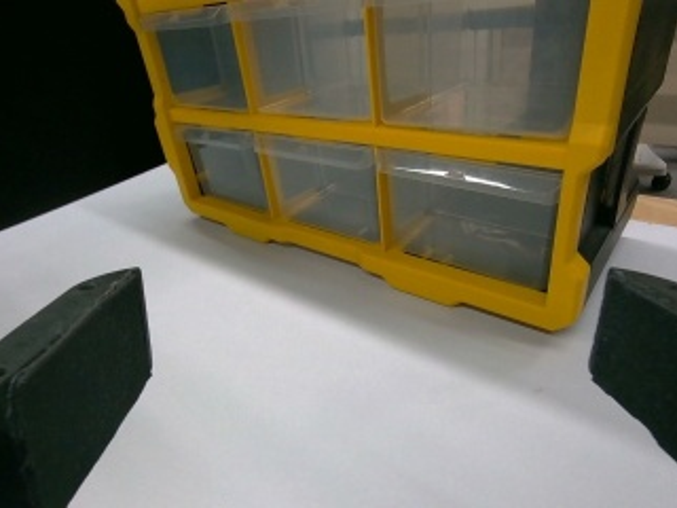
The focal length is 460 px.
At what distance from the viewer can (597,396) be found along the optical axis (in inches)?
9.53

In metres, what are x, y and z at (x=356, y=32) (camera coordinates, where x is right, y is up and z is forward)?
(0.011, 0.135, 0.280)

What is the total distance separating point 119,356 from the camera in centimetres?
8.0

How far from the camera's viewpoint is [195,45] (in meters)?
0.38

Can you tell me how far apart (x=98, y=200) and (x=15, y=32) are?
0.54 meters

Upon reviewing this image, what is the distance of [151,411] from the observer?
0.27 meters

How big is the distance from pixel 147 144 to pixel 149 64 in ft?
2.50

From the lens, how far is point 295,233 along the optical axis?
39.7 centimetres

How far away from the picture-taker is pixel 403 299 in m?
0.33

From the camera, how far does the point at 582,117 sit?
216 millimetres

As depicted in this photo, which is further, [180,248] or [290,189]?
[180,248]

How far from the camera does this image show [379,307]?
32.9 cm

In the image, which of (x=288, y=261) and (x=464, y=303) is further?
(x=288, y=261)

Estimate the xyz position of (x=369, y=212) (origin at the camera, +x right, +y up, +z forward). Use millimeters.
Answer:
(23, 31, 345)

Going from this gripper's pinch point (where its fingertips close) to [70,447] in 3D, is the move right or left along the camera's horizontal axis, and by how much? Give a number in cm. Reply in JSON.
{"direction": "left", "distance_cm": 4.6}

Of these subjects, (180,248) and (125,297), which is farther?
(180,248)

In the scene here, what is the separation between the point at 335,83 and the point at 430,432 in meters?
0.23

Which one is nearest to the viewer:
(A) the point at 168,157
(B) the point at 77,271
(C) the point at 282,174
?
(C) the point at 282,174

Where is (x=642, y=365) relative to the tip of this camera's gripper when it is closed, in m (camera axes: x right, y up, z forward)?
(0.050, -0.014, -0.027)

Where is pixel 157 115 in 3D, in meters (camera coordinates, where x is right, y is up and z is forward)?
(-0.183, 0.140, 0.459)

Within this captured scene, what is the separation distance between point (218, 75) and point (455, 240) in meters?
0.24

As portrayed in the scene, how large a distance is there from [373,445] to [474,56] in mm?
209

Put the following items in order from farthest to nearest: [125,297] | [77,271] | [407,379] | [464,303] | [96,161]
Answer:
[96,161]
[77,271]
[464,303]
[407,379]
[125,297]

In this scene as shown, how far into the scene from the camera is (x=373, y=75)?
0.934 feet

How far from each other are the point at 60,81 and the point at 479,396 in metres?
1.06

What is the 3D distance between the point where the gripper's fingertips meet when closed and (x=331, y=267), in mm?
270

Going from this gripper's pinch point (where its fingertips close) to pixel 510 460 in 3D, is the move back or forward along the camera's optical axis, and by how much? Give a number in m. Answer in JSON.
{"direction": "forward", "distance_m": 0.105}
